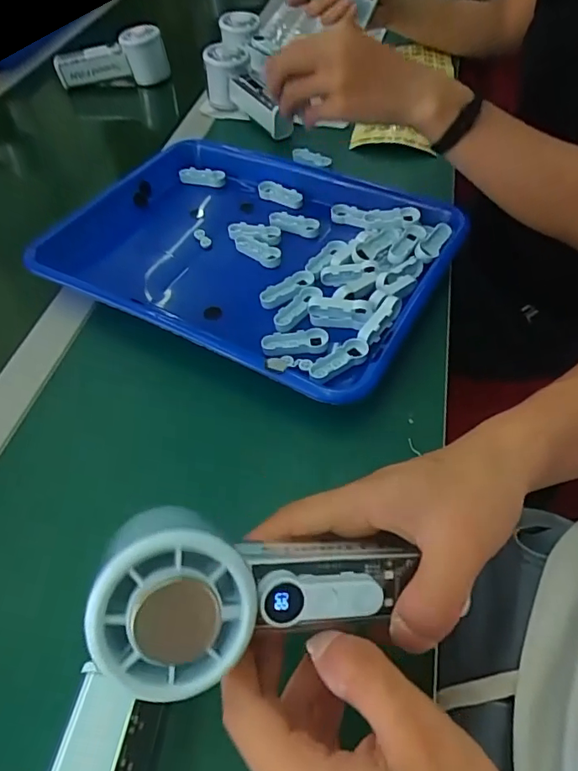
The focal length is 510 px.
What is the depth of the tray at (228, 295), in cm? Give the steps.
Edge pixels: (61, 222), (387, 370)
Physical span ~ 31.1 cm
Span in pixels = sqrt((387 - 61)**2 + (370 - 222)**2) = 358 px
Depth = focal length * physical span / span in pixels = 510 * 31.1 / 358 = 44.3 cm
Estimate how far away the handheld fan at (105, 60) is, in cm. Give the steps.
Edge pixels: (60, 82), (165, 48)
Physical span ~ 13.7 cm
Span in pixels = sqrt((165 - 60)**2 + (82 - 48)**2) = 110 px
Depth = focal length * physical span / span in pixels = 510 * 13.7 / 110 = 63.5 cm
